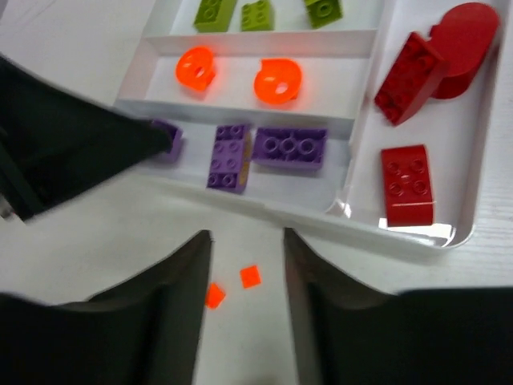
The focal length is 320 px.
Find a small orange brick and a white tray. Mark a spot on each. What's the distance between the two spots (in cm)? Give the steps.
Small orange brick: at (250, 276), depth ≈ 27.2 cm
White tray: at (346, 58), depth ≈ 28.9 cm
Offset in the image plane ≈ 21.4 cm
Depth offset = 28.9 - 27.2 = 1.7 cm
Straight-line distance = √(offset in the image plane² + depth offset²) = √(21.4² + 1.7²) = 21.5 cm
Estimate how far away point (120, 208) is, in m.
0.35
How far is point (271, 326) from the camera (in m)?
0.26
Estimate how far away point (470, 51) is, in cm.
22.0
